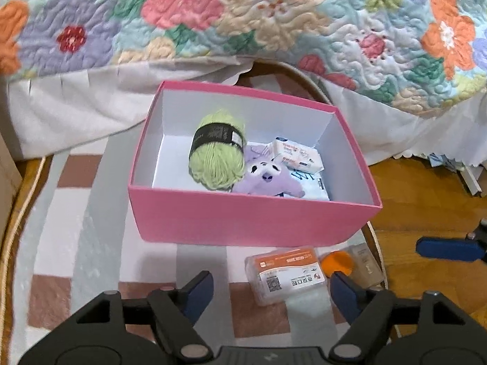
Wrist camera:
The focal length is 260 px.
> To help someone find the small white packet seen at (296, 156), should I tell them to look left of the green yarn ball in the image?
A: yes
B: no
B
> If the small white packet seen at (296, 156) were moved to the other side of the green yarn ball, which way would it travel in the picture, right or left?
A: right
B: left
B
